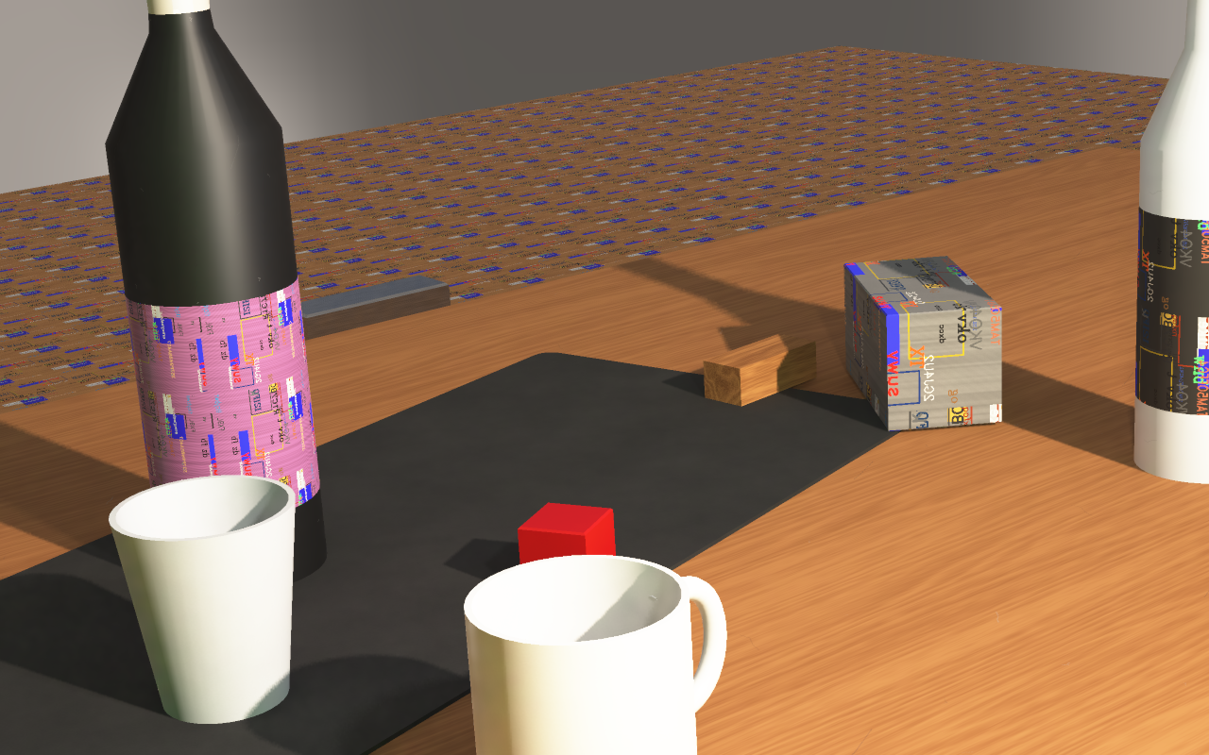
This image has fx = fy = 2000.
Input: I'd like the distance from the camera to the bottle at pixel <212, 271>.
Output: 0.98 m
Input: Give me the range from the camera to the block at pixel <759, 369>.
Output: 1.29 m
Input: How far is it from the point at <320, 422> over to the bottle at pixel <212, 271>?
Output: 0.34 m
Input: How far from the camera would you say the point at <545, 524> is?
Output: 1.00 m
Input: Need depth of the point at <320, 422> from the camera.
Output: 1.31 m
